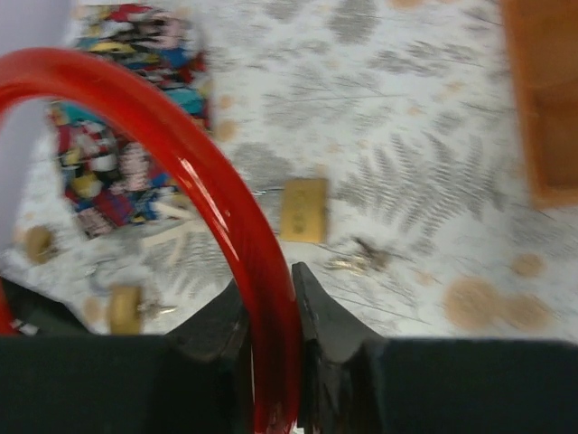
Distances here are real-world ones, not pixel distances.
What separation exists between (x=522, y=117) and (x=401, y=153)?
106 mm

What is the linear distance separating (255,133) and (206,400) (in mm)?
436

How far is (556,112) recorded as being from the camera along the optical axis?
0.326 meters

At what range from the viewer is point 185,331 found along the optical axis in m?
0.081

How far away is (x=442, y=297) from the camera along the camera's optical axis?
35.2 centimetres

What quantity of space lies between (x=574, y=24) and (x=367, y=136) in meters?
0.190

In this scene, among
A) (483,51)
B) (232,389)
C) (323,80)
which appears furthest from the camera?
(323,80)

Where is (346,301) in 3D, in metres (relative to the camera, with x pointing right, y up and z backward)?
(0.057, -0.085, -0.391)

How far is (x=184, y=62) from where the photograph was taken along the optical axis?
1.598ft

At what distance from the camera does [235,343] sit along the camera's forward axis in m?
0.073

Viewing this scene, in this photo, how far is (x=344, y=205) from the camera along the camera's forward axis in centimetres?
40.5

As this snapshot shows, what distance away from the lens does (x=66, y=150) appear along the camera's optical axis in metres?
0.494

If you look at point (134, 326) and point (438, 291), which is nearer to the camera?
point (438, 291)

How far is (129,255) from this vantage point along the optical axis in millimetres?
541

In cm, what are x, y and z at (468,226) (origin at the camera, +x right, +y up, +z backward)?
(15.9, -0.9, -34.9)

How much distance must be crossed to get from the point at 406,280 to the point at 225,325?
1.022ft

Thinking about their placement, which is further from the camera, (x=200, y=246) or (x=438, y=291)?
(x=200, y=246)

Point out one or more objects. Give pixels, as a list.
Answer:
- red cable [163,127]
